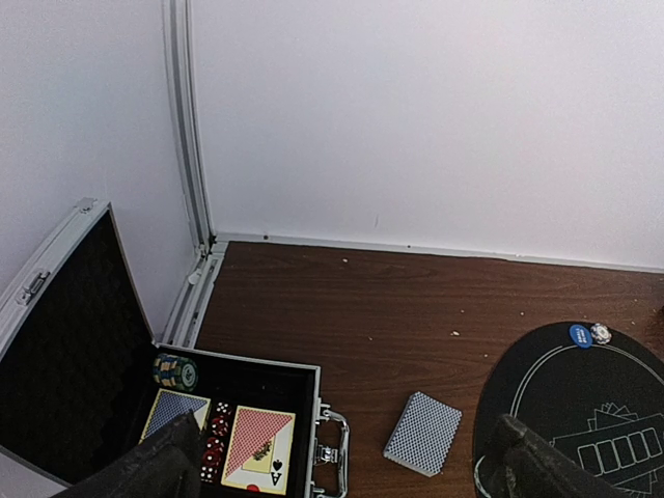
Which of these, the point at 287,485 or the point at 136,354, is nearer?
the point at 287,485

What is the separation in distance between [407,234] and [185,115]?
1.394 ft

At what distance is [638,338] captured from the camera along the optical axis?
0.48 meters

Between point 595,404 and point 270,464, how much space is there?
1.472 feet

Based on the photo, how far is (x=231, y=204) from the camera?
58.8 cm

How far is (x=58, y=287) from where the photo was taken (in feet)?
0.66

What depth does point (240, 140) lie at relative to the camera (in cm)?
51.2

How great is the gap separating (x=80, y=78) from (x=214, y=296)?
348mm

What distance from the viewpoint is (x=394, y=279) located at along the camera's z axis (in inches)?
21.79

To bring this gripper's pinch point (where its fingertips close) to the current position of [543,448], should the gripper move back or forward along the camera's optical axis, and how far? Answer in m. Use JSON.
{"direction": "back", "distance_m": 0.025}

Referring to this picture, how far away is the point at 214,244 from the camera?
60.8cm

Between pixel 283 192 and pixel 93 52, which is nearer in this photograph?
pixel 93 52

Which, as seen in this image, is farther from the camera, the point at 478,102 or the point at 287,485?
the point at 478,102

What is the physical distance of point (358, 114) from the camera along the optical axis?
48.6 cm

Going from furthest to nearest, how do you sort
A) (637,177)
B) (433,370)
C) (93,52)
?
(637,177), (433,370), (93,52)

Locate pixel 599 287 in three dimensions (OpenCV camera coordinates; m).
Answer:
(0.532, 0.060, 0.582)

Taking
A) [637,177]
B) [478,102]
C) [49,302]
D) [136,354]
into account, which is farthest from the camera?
[637,177]

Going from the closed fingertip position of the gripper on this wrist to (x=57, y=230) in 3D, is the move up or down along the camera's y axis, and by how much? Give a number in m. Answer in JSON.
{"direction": "up", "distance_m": 0.075}

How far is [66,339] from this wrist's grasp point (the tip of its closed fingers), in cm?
25.5

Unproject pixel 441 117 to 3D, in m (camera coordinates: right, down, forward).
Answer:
(0.152, -0.214, 0.484)

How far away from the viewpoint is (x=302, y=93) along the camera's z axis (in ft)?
1.53

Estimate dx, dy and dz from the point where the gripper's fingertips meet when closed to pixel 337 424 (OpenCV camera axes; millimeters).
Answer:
(-4, 132, 267)

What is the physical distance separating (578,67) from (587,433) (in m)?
0.54

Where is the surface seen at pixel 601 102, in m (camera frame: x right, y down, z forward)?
(0.441, -0.265, 0.436)

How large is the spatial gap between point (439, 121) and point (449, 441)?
438mm

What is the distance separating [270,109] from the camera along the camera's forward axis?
1.580 ft

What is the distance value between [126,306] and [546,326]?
1.944 ft
